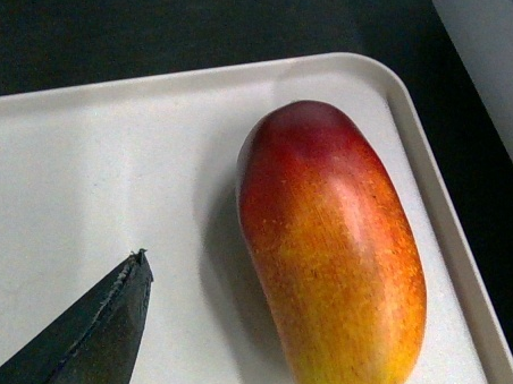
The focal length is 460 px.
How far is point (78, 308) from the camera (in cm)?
8.0
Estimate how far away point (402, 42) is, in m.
0.260
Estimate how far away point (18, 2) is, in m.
0.273
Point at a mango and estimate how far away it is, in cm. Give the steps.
Position in the image: (325, 228)
Endpoints: (260, 282), (410, 229)
Size in the image = sqrt((410 - 260)**2 + (282 - 229)**2) = 159 px
Actual size ~ 5.4 cm
Distance from the camera = focal length * actual size / size in the image = 460 * 5.4 / 159 = 15.6 cm
